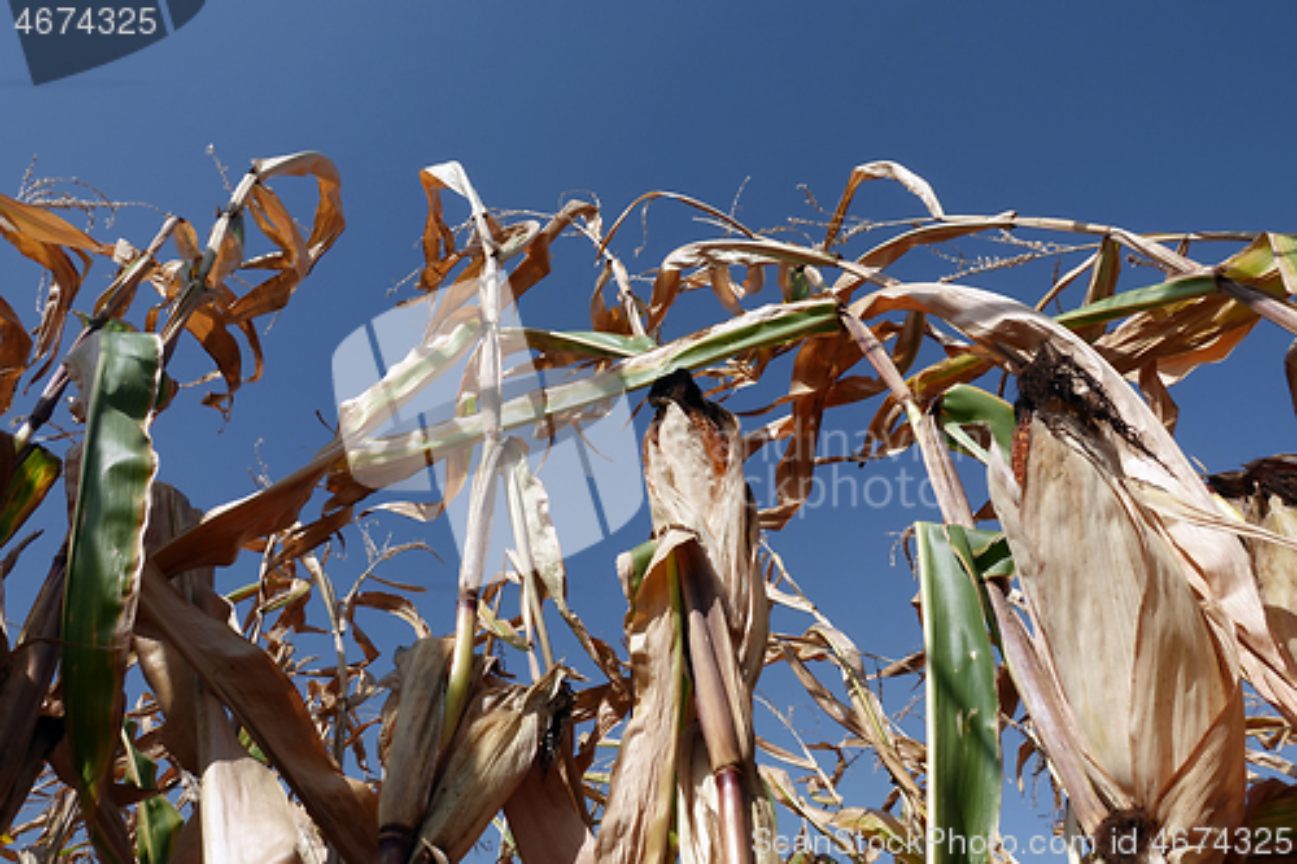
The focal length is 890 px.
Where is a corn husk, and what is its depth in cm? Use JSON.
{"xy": [1121, 636], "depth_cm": 47.3}
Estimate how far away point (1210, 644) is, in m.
0.474
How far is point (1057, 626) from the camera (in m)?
0.489
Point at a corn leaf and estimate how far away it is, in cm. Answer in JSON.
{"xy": [105, 540], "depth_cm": 53.0}
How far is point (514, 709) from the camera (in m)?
0.554
